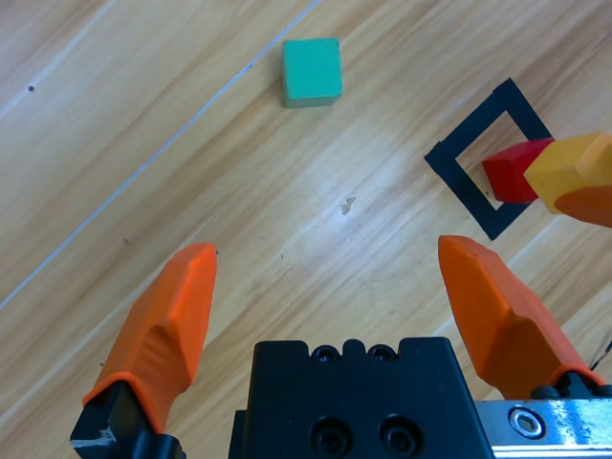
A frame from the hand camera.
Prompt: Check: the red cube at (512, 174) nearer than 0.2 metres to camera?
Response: No.

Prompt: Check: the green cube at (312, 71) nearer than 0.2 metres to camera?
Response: No.

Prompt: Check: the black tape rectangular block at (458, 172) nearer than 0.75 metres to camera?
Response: Yes.

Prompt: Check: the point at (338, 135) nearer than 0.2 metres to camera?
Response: No.

